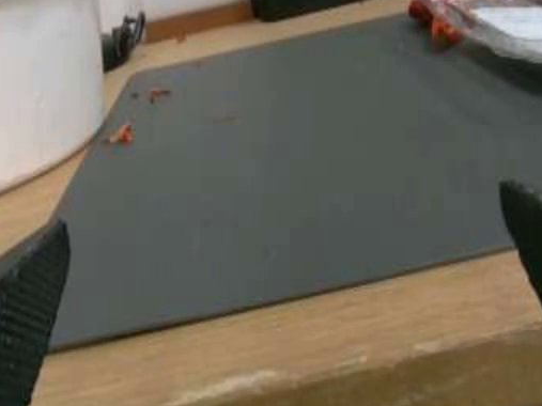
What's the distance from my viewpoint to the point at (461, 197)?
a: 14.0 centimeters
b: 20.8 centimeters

b

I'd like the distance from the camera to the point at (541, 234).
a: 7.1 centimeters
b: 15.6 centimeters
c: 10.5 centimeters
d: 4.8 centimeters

c

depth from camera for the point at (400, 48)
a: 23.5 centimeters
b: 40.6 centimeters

b

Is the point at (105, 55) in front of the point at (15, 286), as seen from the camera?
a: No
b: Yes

a

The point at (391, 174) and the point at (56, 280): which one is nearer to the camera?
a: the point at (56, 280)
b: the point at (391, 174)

a

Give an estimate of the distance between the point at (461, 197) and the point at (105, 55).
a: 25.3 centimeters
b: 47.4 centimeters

b

